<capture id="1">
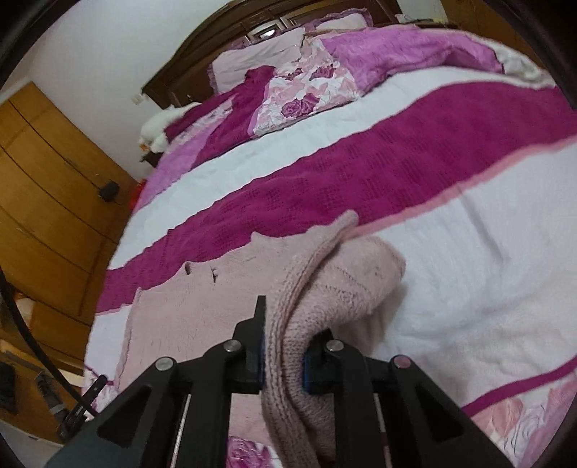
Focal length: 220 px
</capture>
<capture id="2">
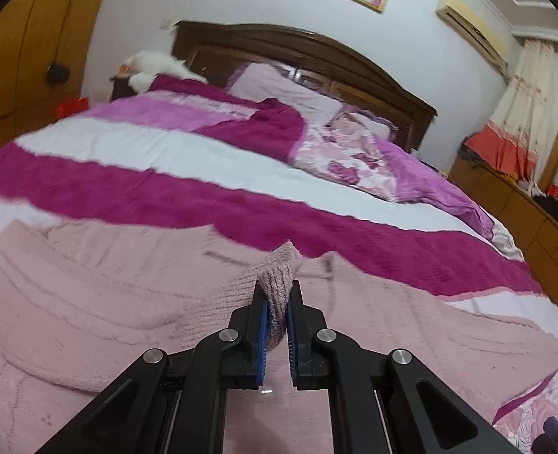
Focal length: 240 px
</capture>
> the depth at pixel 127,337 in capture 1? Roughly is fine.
357 mm.
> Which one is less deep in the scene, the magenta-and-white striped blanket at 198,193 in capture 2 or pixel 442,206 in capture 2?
The magenta-and-white striped blanket at 198,193 in capture 2.
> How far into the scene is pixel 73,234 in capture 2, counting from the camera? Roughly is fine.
184 mm.
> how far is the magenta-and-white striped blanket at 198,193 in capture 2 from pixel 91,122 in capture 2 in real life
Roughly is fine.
520 mm.
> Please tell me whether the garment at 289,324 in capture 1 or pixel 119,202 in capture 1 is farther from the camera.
Pixel 119,202 in capture 1.
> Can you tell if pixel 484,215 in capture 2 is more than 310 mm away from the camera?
Yes.
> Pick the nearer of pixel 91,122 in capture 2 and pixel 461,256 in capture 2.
Pixel 461,256 in capture 2.
